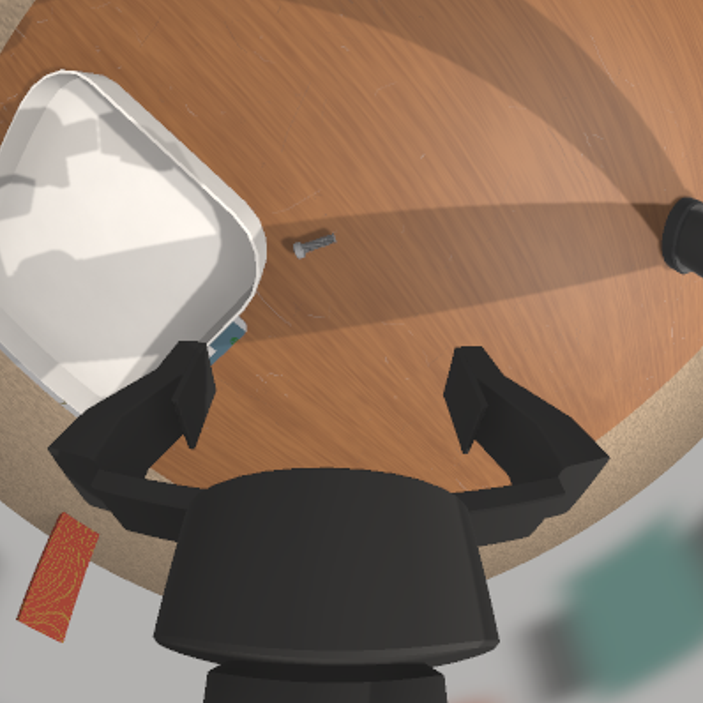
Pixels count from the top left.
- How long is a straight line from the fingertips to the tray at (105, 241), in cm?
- 25.0 cm
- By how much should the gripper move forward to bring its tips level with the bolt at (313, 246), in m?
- 0.159 m
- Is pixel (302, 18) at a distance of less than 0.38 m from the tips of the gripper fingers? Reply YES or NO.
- YES
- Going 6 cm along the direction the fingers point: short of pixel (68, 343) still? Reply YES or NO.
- YES
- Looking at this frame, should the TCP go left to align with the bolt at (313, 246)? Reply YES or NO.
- YES
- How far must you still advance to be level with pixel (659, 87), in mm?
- 184 mm
